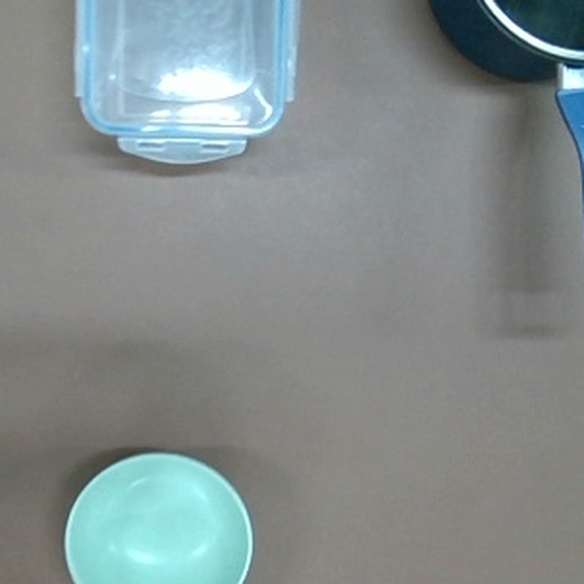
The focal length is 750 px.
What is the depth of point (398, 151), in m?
0.547
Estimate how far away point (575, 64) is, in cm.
47.0
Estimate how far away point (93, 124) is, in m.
0.492
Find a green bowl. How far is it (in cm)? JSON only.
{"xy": [160, 544], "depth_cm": 58.1}
